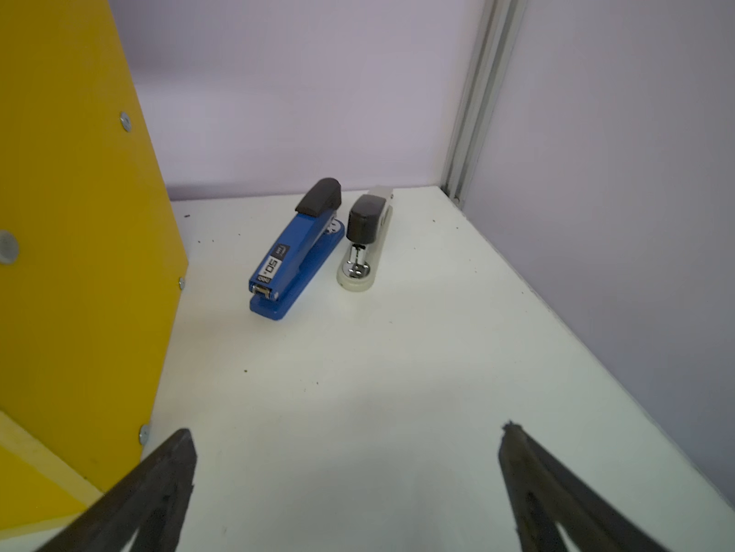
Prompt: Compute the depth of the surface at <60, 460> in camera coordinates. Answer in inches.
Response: 4.5 in

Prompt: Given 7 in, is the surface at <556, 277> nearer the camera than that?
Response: no

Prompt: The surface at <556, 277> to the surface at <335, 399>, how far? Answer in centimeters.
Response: 26.3 cm

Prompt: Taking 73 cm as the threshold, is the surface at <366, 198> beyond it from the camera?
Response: no

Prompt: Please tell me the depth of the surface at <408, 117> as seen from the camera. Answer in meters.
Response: 0.444 m

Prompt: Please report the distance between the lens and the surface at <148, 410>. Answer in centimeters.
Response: 18.8 cm

